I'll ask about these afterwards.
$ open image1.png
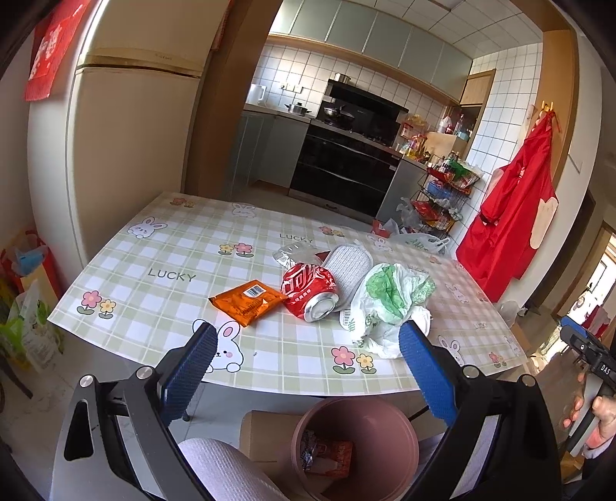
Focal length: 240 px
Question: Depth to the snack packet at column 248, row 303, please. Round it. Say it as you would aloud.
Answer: thirty-nine centimetres

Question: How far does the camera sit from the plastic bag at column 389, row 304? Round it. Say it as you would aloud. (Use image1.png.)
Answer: thirty-eight centimetres

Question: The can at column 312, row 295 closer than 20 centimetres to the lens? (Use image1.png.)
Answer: nope

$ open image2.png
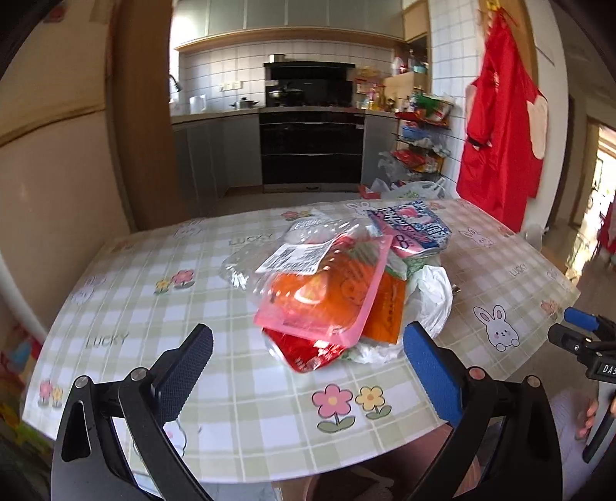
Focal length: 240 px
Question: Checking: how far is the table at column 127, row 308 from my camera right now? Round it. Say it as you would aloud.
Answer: thirty-one centimetres

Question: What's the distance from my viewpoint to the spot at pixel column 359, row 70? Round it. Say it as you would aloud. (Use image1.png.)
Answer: two hundred centimetres

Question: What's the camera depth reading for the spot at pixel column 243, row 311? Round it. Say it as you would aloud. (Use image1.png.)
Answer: thirty-seven centimetres

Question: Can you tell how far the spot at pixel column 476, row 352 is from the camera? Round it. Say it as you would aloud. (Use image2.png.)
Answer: twenty-four centimetres

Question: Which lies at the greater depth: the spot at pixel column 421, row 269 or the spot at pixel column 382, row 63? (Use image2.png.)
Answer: the spot at pixel column 382, row 63

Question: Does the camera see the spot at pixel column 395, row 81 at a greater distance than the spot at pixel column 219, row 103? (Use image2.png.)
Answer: nope

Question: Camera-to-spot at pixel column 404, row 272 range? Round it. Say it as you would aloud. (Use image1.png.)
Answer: forty-one centimetres

